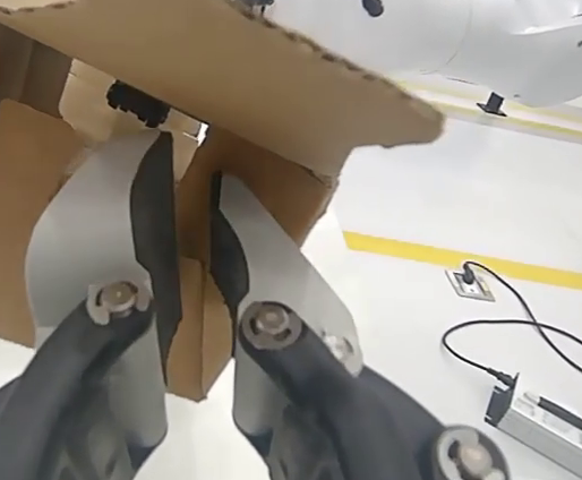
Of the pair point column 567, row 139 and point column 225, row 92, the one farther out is point column 567, row 139.
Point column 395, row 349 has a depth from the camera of 146.5 centimetres.
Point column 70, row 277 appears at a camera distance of 9.1 centimetres.
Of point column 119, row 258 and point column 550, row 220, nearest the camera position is point column 119, row 258.
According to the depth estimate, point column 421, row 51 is 40.0 centimetres from the camera.
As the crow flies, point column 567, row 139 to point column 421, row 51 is 328.5 centimetres.
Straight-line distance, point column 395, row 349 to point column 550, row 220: 122.0 centimetres.
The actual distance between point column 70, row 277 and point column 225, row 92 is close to 4.2 centimetres.
